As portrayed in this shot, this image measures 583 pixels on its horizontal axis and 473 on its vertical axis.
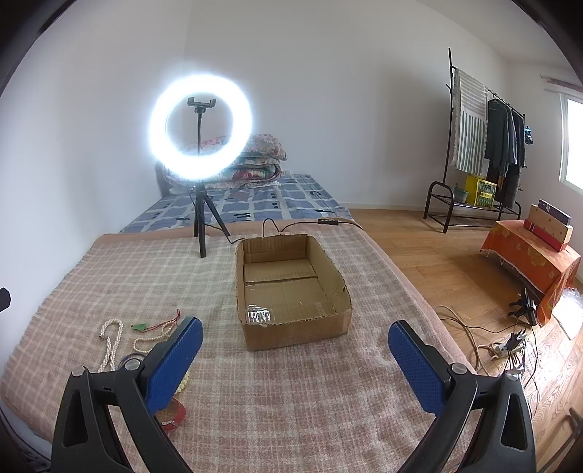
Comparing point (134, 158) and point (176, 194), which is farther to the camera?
point (176, 194)

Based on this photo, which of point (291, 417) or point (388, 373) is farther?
point (388, 373)

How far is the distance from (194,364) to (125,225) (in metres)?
0.895

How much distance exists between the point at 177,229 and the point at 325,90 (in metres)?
1.569

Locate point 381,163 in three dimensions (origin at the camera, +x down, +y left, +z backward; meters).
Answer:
(-0.807, -0.794, -1.797)

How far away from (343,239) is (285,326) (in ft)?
1.376

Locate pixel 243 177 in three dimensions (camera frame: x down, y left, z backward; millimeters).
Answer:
(-457, 300, -1271)

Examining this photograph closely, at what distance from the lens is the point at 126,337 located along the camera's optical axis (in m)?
0.307

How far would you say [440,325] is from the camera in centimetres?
36.1

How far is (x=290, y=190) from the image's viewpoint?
50.03 inches

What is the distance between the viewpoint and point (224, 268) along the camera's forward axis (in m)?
0.516

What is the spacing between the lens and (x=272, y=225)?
0.744m

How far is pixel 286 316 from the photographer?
37.8 cm

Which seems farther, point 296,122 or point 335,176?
point 335,176

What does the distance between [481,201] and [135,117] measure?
8.938ft

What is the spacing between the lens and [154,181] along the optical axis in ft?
3.643

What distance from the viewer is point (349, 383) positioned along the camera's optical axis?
0.267m

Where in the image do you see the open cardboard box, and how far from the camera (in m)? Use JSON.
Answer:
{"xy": [292, 327], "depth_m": 0.294}

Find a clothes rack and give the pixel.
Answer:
[484,145]
